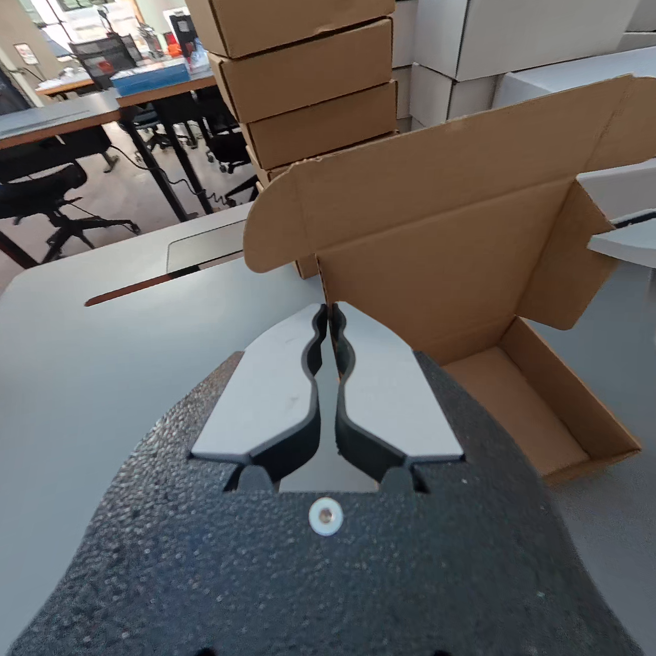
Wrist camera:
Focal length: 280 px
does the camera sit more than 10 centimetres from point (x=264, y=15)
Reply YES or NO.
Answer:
YES.
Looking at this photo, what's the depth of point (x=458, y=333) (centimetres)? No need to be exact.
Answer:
Roughly 21 centimetres.
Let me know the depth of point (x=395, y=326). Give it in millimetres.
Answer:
Roughly 186 millimetres.
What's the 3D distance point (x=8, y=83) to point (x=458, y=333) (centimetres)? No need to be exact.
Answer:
Roughly 272 centimetres.
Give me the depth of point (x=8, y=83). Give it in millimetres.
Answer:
Roughly 1559 millimetres.
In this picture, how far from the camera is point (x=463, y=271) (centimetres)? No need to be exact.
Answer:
Roughly 17 centimetres.
